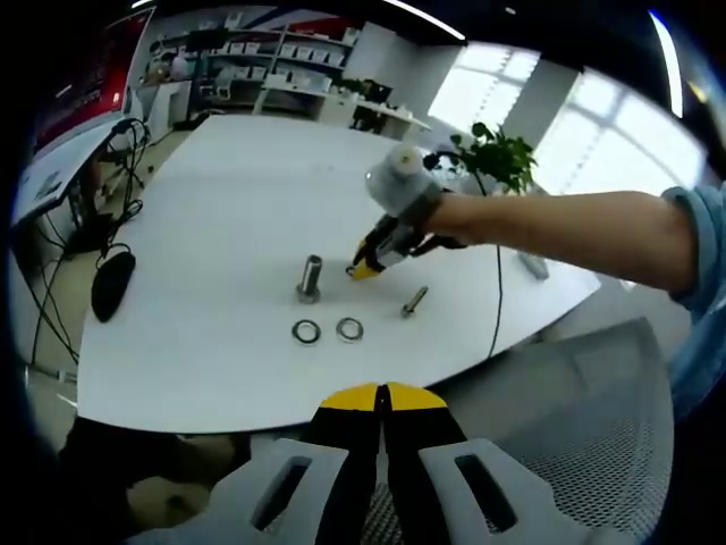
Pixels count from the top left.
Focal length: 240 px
Input: How far does point column 435, row 98 sit from point column 343, row 307, in inches?
Output: 186.2 in.
Input: Estimate the camera's range to point column 287, row 319. [inches]
Output: 11.1 in.
Input: What is the depth value of point column 264, row 108, in inches?
Output: 134.7 in.
